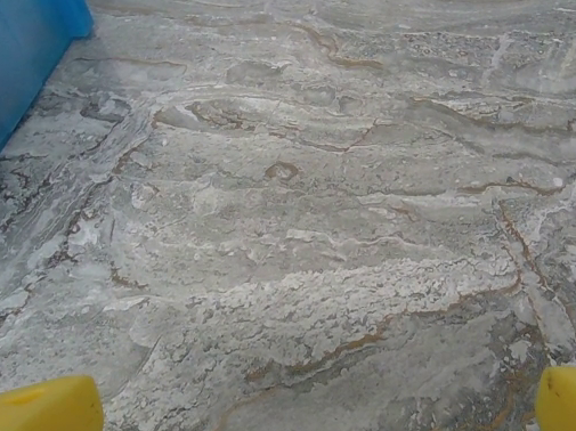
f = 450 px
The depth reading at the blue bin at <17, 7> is 217 millimeters.
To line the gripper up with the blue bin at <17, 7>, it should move 146 millimeters left and 76 millimeters up.
